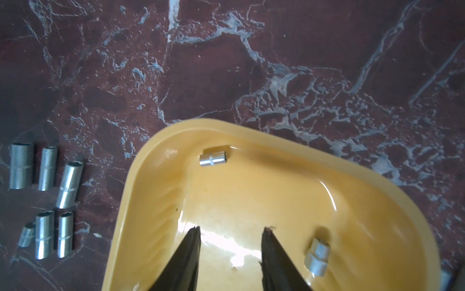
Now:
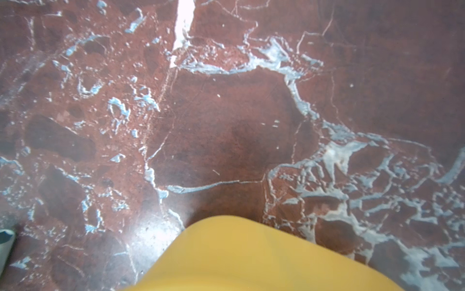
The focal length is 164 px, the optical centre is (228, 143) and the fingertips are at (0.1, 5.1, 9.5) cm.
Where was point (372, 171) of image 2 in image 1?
[303, 91]
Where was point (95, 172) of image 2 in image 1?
[127, 117]
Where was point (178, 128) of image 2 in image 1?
[176, 81]
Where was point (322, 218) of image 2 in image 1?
[272, 128]
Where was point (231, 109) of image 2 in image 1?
[208, 63]
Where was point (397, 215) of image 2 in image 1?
[322, 120]
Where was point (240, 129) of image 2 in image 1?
[214, 76]
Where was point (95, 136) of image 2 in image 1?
[125, 94]
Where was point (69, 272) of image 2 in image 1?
[117, 185]
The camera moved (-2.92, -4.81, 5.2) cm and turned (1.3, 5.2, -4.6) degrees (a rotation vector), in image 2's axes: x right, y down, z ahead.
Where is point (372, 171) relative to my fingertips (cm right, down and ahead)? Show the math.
Same point in image 1: (303, 91)
Lens distortion: small
Without the rotation = (303, 91) rotated by (-1.3, -5.2, 4.6) degrees = (289, 102)
Disparity in x = 289 − 372 = -83 px
Pixels from centre = 289 − 228 = 61 px
Depth = (focal length × move right − pixels from centre × move ahead) ÷ disparity = (164 × (-2.92) − 61 × 5.2) ÷ (-83) = (-478.88 − 317.2) ÷ (-83) = -796.08 ÷ (-83) = 9.6 cm
Right of the camera ≈ 8.5 cm
Down from the camera ≈ 1.5 cm
From the fingertips = (right, down, depth) − fingertips = (8.5, 1.5, 9.6) − (0.1, 5.1, 9.5) = (8.4, -3.6, 0.1) cm
Would closing now pinch that exact spot? no
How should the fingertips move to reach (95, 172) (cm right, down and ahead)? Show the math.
Same point in image 1: (127, 117)
Lens distortion: small
Without the rotation = (127, 117) rotated by (-1.3, -5.2, 4.6) degrees = (108, 110)
Disparity in y = 110 − 172 = -62 px
Pixels from centre = 110 − 143 = -33 px
Depth = (focal length × move down − pixels from centre × move ahead) ÷ disparity = (164 × (-4.81) − (-33) × 5.2) ÷ (-62) = (-788.84 − (-171.6)) ÷ (-62) = -617.24 ÷ (-62) = 10.0 cm
Right of the camera ≈ -8.1 cm
Down from the camera ≈ 1.6 cm
From the fingertips = (right, down, depth) − fingertips = (-8.1, 1.6, 10.0) − (0.1, 5.1, 9.5) = (-8.2, -3.5, 0.5) cm
Would closing now pinch that exact spot? no
